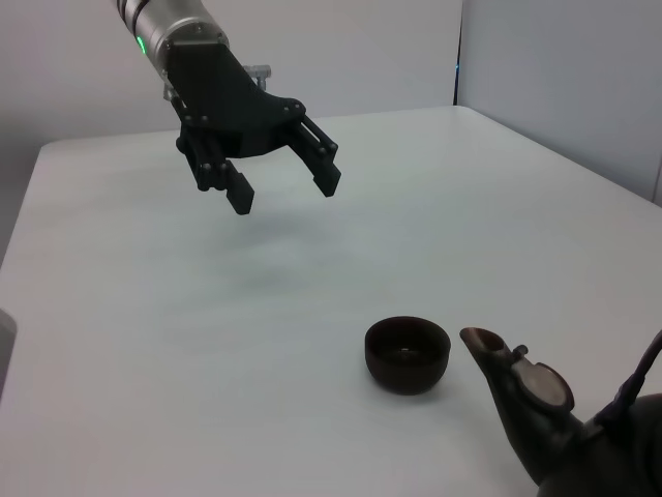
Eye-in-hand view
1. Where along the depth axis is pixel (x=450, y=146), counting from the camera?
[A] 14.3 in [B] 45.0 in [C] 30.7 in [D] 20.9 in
[C] 30.7 in
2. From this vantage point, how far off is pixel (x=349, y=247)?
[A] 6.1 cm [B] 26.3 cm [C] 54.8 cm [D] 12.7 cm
[C] 54.8 cm
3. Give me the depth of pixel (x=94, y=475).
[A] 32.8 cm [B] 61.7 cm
[A] 32.8 cm
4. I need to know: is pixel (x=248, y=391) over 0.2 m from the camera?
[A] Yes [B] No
[A] Yes
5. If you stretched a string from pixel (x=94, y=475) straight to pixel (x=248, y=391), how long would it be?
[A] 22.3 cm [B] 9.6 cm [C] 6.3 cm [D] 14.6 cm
[B] 9.6 cm
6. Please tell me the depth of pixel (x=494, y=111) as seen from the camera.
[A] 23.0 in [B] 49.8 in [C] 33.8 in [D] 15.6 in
[C] 33.8 in
